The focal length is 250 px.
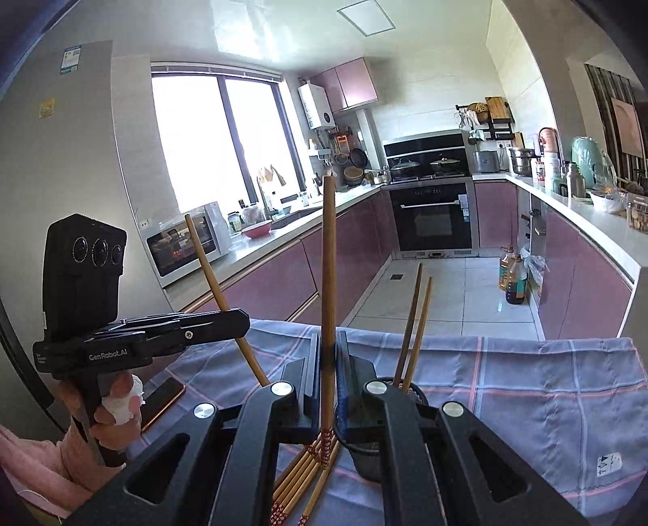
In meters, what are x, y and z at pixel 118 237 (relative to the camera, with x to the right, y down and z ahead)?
(-0.170, -0.035, 0.149)

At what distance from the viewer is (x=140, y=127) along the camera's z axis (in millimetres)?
865

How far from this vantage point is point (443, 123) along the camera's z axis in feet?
6.570

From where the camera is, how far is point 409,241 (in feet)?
7.652

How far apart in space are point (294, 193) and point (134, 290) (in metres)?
1.932

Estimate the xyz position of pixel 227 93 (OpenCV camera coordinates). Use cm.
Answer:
(-79.0, -150.2, 146.6)

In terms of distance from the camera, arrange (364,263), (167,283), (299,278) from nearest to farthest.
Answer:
(167,283) < (299,278) < (364,263)

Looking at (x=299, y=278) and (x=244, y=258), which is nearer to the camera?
(x=244, y=258)

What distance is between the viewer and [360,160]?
8.423 ft

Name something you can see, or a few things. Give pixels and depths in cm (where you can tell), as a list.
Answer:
- phone [162, 401]: 36.7 cm
- blue plaid cloth [526, 388]: 21.9 cm
- dark mesh holder [368, 456]

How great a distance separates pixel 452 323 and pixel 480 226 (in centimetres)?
107.8

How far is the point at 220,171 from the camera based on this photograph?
152.5cm

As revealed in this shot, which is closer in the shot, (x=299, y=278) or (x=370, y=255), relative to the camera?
(x=299, y=278)

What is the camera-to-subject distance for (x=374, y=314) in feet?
5.761

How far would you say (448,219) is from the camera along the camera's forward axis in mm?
2031

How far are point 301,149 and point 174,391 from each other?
2.329 metres

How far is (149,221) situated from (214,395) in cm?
107.8

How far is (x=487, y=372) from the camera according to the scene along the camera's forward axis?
270 mm
